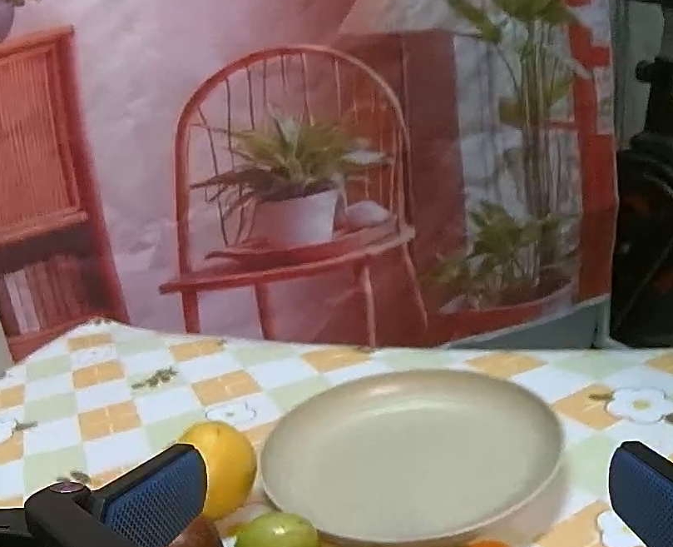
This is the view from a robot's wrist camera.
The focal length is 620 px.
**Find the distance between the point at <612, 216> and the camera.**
50.6 in

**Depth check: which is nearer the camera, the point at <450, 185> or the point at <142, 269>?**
the point at <142, 269>

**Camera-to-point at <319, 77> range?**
39.3 in

